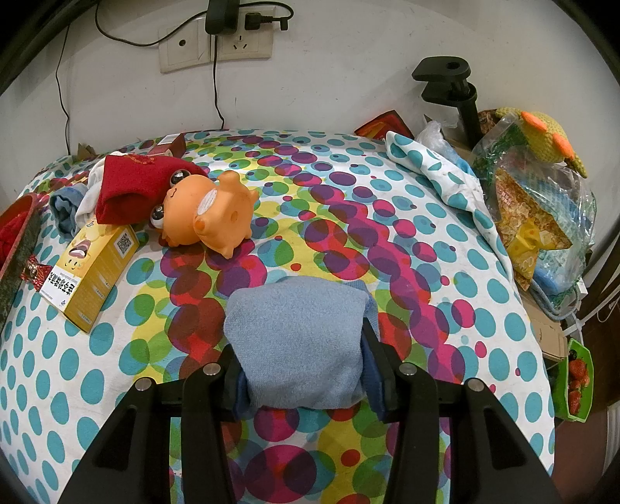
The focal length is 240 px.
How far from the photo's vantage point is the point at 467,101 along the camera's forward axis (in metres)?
0.20

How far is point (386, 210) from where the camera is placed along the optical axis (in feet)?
0.67

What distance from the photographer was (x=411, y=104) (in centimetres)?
27.9

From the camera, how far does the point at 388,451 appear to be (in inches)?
3.41

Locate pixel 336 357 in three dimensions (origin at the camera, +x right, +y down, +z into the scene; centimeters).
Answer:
(1.1, 3.8, 9.0)

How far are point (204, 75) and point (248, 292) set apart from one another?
339 millimetres

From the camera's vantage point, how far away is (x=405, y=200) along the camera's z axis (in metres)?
0.22

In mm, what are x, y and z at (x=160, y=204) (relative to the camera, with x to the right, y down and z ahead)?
(-103, -41, 139)

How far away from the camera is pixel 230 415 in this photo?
2.50 inches

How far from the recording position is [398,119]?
0.29 m

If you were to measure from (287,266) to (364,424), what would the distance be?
0.11 meters

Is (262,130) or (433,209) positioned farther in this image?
(262,130)

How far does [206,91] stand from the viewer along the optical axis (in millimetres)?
261

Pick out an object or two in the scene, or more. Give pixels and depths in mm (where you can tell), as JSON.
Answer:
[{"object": "dotted tablecloth", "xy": [387, 232], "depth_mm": 186}, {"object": "folded blue cloth", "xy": [298, 337], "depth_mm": 90}, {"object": "knitted toy", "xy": [543, 135]}, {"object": "red sock", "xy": [135, 186], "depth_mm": 121}, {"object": "blue-white sock", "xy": [67, 209]}, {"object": "black clamp", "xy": [449, 89], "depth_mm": 207}]

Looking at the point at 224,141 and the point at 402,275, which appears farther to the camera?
the point at 224,141

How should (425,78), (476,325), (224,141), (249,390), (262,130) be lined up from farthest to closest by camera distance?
(262,130), (224,141), (425,78), (476,325), (249,390)

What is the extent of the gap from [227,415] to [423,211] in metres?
0.23

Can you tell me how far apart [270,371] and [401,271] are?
118 millimetres
